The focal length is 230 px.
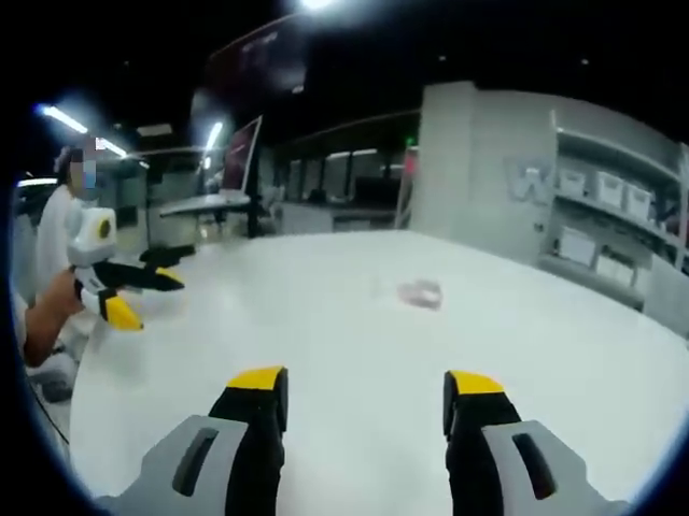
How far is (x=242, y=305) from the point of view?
12.61 inches

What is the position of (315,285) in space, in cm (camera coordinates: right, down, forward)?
(-8.2, 3.9, 42.7)

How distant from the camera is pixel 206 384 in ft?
0.535

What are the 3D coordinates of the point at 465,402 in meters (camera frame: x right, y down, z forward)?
(0.038, 0.050, 0.064)

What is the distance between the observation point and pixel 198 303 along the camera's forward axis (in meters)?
0.299

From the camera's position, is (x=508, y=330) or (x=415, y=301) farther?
(x=415, y=301)

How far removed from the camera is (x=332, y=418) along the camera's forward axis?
0.160m

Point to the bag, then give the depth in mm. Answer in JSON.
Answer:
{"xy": [420, 292], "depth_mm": 421}

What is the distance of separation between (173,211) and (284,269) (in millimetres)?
362

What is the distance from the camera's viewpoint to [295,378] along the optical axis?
0.201 meters

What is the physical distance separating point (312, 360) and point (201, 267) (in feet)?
1.295

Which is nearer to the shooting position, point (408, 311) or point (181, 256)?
point (408, 311)

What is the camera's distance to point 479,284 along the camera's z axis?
1.621ft

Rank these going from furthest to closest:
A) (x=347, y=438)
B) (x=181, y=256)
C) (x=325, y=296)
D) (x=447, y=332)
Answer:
(x=181, y=256) → (x=325, y=296) → (x=447, y=332) → (x=347, y=438)

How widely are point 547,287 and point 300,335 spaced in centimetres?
69.0

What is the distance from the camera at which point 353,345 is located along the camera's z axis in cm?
26.6

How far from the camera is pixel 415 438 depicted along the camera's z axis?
142mm

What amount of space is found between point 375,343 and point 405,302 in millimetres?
136
